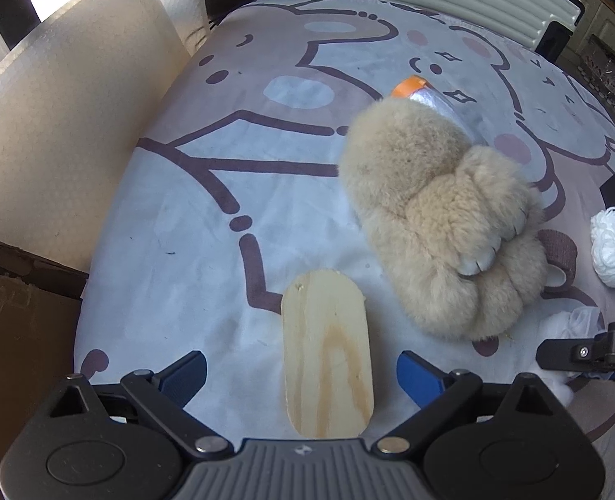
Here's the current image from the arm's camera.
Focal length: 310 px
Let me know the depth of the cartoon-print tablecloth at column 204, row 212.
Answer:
0.209 m
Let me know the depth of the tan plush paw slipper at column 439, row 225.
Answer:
0.137 m
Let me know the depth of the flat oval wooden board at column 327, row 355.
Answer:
0.136 m
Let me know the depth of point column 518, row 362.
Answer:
0.163 m
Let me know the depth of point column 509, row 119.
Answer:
0.263 m
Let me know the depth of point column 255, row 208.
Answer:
0.208 m
